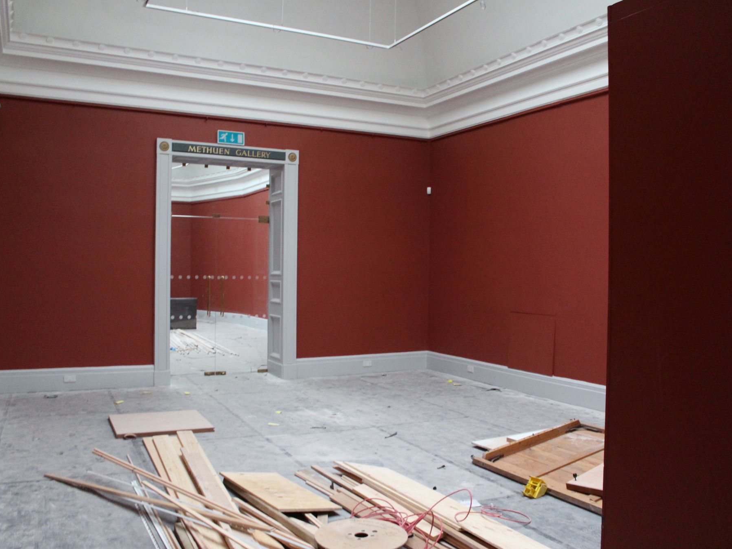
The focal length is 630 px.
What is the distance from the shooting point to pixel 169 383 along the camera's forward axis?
27.0 ft

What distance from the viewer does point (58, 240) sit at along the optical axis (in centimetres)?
771

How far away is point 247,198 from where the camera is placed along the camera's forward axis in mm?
12900

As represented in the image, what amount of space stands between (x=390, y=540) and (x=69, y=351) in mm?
5882

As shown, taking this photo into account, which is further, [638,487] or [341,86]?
[341,86]

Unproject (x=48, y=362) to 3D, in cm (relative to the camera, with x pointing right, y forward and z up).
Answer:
(-388, 763, -108)

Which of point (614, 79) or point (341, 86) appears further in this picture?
point (341, 86)

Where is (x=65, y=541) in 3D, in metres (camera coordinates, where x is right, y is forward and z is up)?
(-1.70, 3.53, -1.51)

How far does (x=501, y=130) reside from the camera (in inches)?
336

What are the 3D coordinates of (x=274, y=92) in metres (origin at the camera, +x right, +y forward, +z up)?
(-1.28, 8.75, 2.54)

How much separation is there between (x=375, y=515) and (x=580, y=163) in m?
5.13

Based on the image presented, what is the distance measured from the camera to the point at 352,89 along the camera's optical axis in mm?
9068

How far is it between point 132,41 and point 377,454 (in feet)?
19.8

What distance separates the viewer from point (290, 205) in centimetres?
896

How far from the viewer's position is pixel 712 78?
7.05 ft

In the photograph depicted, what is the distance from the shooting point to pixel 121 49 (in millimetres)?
7691

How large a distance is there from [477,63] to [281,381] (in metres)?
5.16

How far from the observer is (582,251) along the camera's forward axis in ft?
24.2

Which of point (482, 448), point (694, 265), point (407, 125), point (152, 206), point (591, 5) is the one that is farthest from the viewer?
point (407, 125)

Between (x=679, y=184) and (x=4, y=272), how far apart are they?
24.7 feet

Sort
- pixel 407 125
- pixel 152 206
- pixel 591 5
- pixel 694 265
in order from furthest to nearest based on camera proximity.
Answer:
pixel 407 125 → pixel 152 206 → pixel 591 5 → pixel 694 265

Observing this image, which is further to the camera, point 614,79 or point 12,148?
point 12,148

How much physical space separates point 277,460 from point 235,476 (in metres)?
0.70
